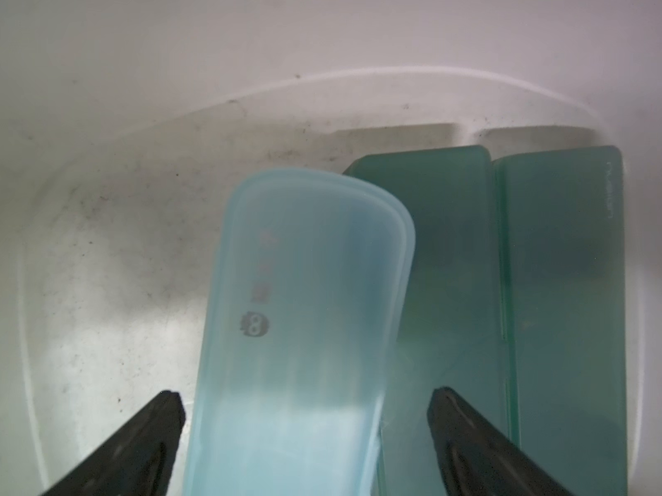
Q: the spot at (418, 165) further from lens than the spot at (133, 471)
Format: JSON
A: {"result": true}
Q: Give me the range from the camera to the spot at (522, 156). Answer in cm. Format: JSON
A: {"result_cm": 14.4}
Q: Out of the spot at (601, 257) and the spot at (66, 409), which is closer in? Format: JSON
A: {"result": "spot at (66, 409)"}
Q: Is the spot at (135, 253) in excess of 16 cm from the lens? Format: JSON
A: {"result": false}
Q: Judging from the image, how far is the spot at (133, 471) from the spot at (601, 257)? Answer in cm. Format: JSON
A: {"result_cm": 21.9}
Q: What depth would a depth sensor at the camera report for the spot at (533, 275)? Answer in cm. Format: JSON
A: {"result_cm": 15.0}
